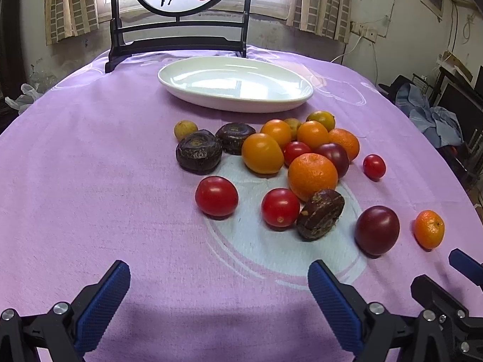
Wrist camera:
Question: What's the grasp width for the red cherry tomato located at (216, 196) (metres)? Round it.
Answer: 0.03 m

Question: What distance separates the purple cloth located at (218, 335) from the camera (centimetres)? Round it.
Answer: Depth: 11 cm.

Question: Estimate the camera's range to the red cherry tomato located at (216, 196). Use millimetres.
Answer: 154 mm, roughly.

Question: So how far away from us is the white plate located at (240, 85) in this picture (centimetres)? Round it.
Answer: 34 cm or so.

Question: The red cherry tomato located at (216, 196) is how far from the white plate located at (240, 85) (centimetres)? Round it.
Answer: That's roughly 28 cm.

